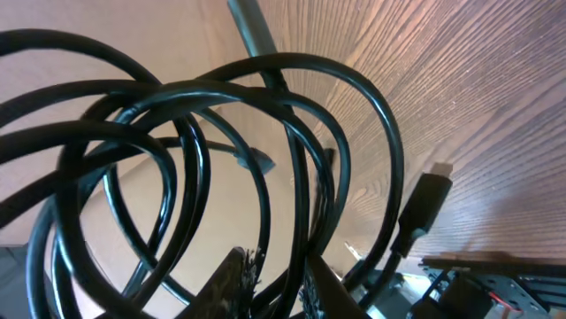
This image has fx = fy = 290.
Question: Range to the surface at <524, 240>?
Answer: Estimated at 0.364m.

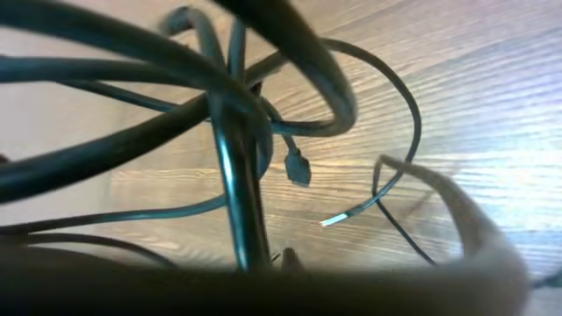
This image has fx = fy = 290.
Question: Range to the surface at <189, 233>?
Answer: Estimated at 0.574m.

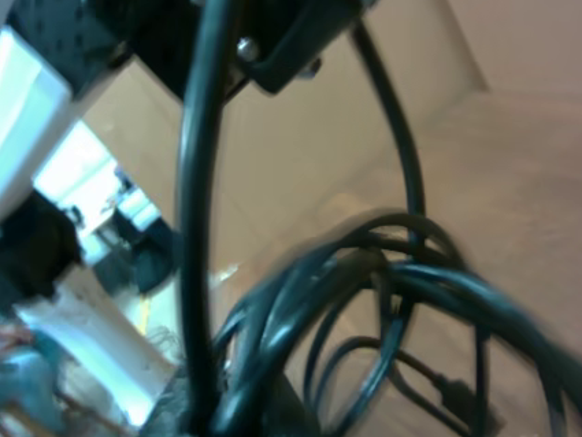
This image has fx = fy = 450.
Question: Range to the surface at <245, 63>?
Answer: Estimated at 0.150m.

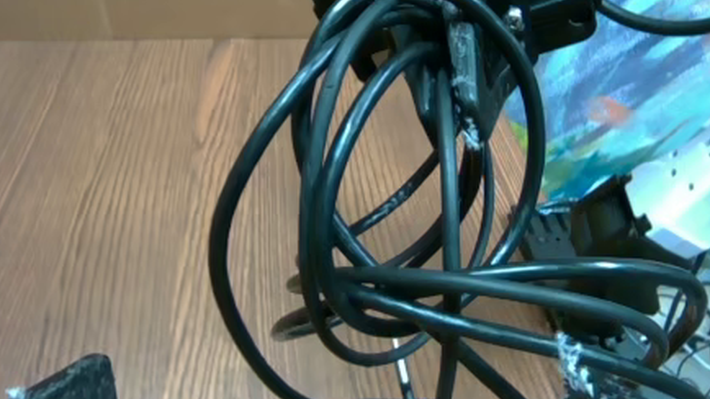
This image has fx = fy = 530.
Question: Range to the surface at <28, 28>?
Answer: Estimated at 0.809m.

